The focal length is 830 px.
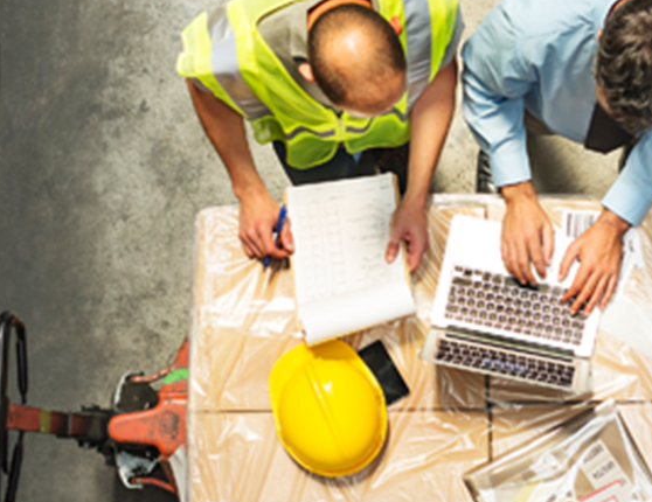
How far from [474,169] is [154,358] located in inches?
57.3

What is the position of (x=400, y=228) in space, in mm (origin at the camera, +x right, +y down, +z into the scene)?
(203, -60, 2248)

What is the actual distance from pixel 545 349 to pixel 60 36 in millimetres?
2448

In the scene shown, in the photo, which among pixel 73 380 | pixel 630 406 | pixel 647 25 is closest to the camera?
pixel 647 25

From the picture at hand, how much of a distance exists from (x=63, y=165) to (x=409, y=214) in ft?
5.88

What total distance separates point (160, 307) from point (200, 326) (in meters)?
1.04

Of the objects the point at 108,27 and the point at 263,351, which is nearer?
the point at 263,351

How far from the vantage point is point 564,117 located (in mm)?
2367

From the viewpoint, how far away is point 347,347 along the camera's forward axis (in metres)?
2.25

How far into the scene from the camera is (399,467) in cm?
220

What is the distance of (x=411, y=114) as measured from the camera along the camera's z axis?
2.37 metres

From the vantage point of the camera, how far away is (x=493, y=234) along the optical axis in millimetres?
2211

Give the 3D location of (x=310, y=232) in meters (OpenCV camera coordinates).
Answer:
(-0.04, -0.05, 2.24)

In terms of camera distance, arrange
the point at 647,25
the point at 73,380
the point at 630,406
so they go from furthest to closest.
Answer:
1. the point at 73,380
2. the point at 630,406
3. the point at 647,25

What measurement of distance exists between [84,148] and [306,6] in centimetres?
174

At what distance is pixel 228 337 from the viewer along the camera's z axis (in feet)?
7.68

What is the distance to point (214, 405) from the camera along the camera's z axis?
7.58ft

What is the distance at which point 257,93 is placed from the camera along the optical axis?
2.20 meters

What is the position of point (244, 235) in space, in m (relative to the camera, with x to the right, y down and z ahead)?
(-0.22, -0.04, 2.35)

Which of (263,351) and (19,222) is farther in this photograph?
(19,222)

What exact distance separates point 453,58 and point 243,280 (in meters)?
0.84

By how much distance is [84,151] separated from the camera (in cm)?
350

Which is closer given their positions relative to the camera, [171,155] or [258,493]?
[258,493]
